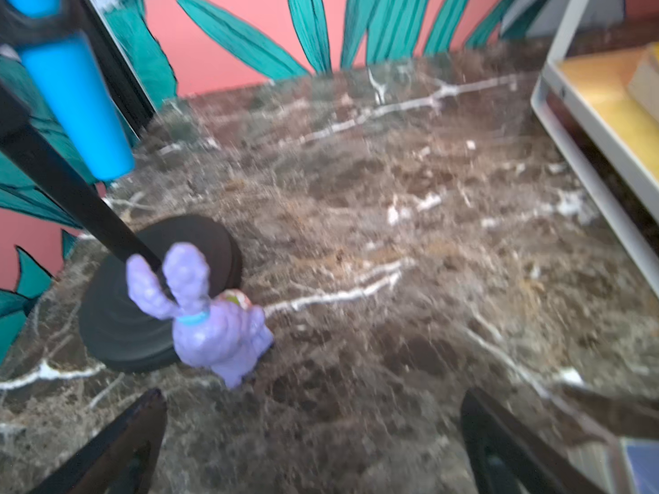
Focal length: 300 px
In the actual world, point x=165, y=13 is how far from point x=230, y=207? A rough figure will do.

26 centimeters

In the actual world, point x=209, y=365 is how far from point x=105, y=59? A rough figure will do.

40 centimeters

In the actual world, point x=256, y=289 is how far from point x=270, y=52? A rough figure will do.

30 centimeters

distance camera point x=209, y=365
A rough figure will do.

15 centimeters

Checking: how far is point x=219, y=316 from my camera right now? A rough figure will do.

14 centimeters

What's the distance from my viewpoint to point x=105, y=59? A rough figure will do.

34 centimeters

